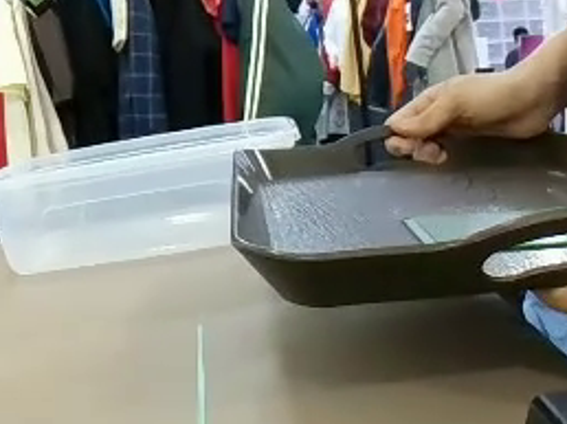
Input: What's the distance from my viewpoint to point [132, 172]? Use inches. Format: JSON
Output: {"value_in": 28.8}
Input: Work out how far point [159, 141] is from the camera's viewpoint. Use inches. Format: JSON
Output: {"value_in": 36.1}
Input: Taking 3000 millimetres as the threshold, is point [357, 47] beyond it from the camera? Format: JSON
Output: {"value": true}
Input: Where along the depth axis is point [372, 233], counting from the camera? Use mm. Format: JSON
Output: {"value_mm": 504}
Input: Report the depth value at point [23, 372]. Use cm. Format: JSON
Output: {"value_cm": 48.3}
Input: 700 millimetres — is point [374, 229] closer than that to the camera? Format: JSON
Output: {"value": true}
